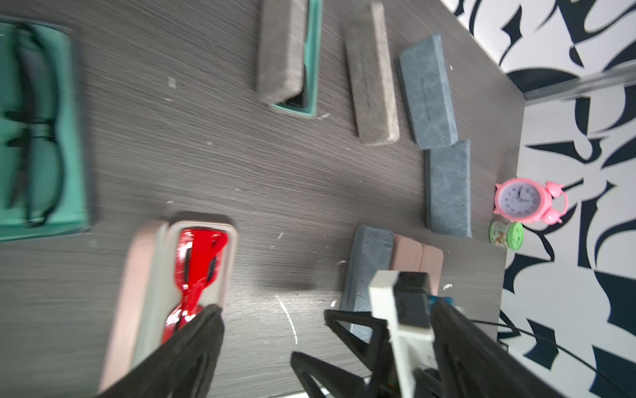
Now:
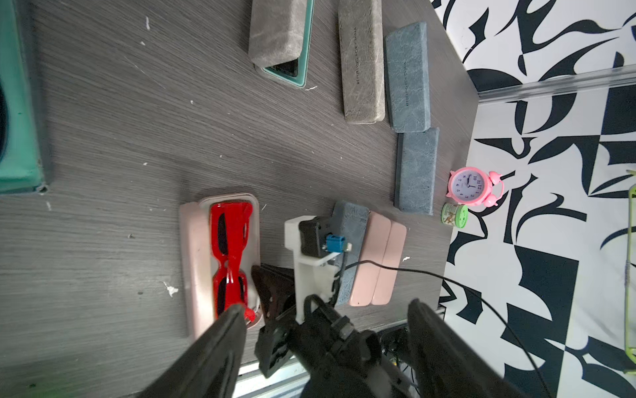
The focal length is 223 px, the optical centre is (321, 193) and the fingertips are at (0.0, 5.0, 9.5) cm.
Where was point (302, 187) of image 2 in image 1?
[320, 213]
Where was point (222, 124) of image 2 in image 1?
[238, 160]
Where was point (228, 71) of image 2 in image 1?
[241, 112]
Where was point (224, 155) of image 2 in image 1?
[240, 188]
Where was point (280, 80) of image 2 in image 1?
[290, 113]
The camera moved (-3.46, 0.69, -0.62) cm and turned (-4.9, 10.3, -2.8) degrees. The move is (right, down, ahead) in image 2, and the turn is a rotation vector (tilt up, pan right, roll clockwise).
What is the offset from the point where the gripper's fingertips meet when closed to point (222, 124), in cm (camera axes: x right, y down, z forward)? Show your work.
Match in image 1: (238, 160)
Lens distortion: small
With the camera's turn undone = (238, 160) rotated by (4.9, -10.3, 2.8) degrees = (189, 131)
Disparity in x = 189 − 222 = -33 px
Pixels from centre = 189 − 321 = -132 px
Depth = (focal length × move right − pixels from centre × move ahead) / disparity = (223 × (-3.46) − (-132) × (-0.62)) / (-33) = (-771.58 − 81.84) / (-33) = -853.42 / (-33) = 25.9 cm
Right of the camera ≈ -11.5 cm
Down from the camera ≈ -7.5 cm
From the fingertips = (right, down, depth) − fingertips = (-11.5, -7.5, 25.9) − (0.0, 5.0, 9.5) = (-11.5, -12.5, 16.4) cm
Between the fingers? no
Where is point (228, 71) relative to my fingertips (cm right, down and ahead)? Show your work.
Match in image 1: (241, 112)
Lens distortion: small
With the camera's turn undone = (241, 112) rotated by (4.9, -10.3, 2.8) degrees = (193, 76)
Disparity in x = 193 − 228 = -35 px
Pixels from centre = 193 − 321 = -128 px
Depth = (focal length × move right − pixels from centre × move ahead) / disparity = (223 × (-3.46) − (-128) × (-0.62)) / (-35) = (-771.58 − 79.36) / (-35) = -850.94 / (-35) = 24.3 cm
Right of the camera ≈ -10.2 cm
Down from the camera ≈ -12.5 cm
From the fingertips = (right, down, depth) − fingertips = (-10.2, -12.5, 24.3) − (0.0, 5.0, 9.5) = (-10.2, -17.5, 14.8) cm
Between the fingers? no
